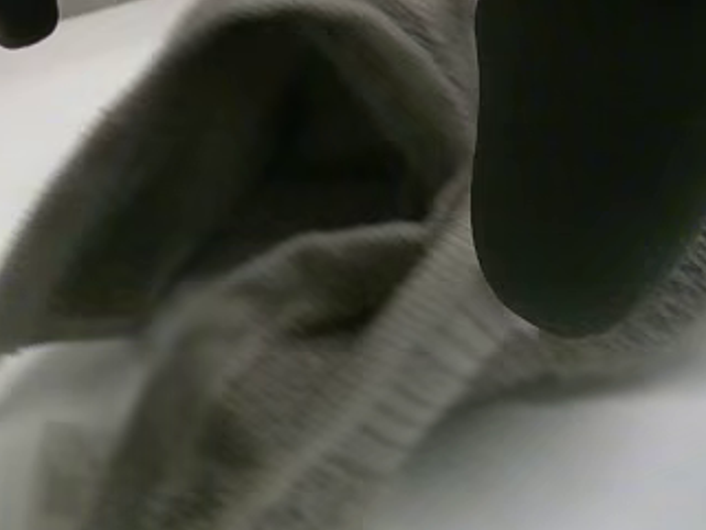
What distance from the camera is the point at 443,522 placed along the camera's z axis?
0.361m

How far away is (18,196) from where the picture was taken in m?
0.501

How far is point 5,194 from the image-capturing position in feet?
1.644

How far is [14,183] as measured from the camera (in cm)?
50.9

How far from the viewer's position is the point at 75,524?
1.106 feet

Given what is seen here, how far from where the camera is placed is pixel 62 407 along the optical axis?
0.381 m

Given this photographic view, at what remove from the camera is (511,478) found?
382mm

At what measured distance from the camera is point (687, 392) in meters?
0.427

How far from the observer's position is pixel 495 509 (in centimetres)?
36.9

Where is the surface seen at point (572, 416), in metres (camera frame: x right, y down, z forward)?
(0.096, 0.066, 0.410)
